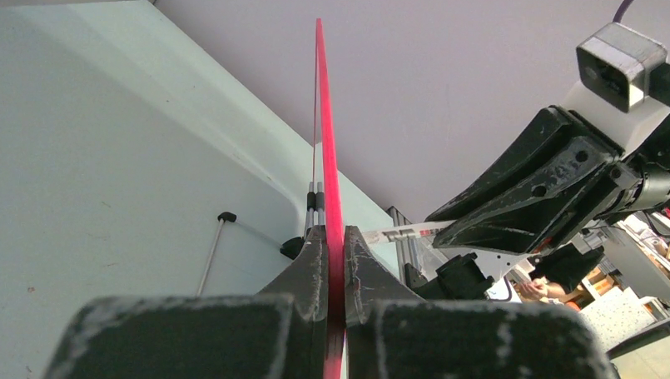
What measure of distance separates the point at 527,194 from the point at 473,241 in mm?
54

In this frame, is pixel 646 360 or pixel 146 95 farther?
pixel 646 360

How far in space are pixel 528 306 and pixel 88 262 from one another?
364 mm

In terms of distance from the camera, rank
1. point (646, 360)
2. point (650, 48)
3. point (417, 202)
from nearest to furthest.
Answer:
point (650, 48) → point (417, 202) → point (646, 360)

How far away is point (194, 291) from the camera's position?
36.7cm

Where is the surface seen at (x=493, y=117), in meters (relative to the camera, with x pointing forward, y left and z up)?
(0.808, -0.365, 0.166)

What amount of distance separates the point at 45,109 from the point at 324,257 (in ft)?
1.377

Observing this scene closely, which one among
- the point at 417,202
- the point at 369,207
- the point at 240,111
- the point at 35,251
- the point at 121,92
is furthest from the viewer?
the point at 417,202

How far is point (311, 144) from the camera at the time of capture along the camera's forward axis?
2.850ft

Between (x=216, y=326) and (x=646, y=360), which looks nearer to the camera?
(x=216, y=326)

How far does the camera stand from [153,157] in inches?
17.66

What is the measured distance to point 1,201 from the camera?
294 mm

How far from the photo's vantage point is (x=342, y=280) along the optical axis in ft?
0.343

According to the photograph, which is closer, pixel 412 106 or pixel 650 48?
pixel 650 48

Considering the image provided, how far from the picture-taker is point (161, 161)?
0.452 meters

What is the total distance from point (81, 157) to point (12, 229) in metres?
0.110

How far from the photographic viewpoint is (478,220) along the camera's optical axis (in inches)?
9.98

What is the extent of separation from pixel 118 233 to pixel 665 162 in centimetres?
46.6

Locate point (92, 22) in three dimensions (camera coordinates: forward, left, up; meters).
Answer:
(0.539, 0.363, 0.251)

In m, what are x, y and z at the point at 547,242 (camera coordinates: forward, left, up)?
(0.273, -0.165, -0.042)

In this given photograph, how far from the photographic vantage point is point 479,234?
0.268 metres

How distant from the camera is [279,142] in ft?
2.389

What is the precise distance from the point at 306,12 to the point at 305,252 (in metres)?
0.733
